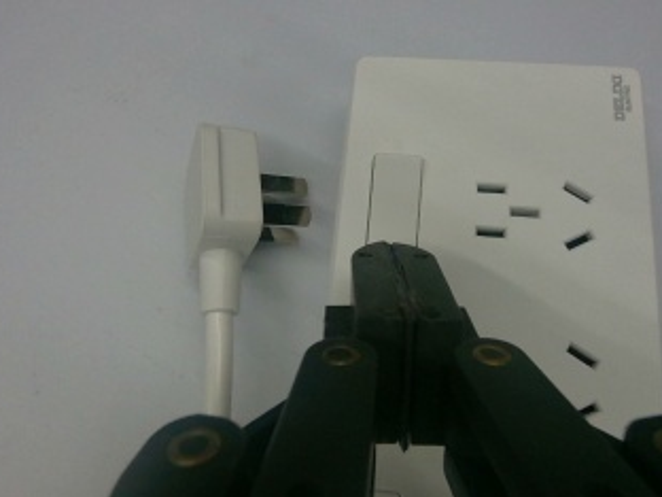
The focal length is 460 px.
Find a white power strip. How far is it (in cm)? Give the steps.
Position in the image: (495, 160)
Edge pixels: (336, 238), (652, 253)
Size in the image = sqrt((652 - 336)**2 + (253 - 238)**2) = 316 px
Actual size ~ 8.3 cm
Depth = focal length * actual size / size in the image = 460 * 8.3 / 316 = 12.1 cm
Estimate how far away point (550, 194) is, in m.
0.124
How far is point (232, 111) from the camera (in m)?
0.165
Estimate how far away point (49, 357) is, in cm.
14.7
